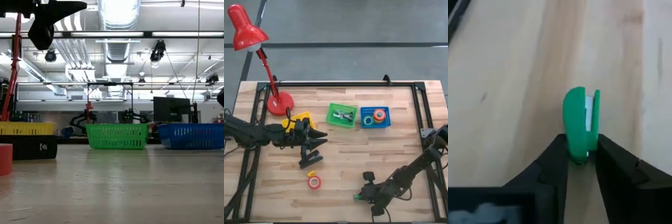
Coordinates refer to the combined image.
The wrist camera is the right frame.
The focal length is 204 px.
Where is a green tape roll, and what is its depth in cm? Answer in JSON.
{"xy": [581, 124], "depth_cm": 9.9}
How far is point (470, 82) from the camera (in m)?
0.130
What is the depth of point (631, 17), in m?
0.147
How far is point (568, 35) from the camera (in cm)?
14.2
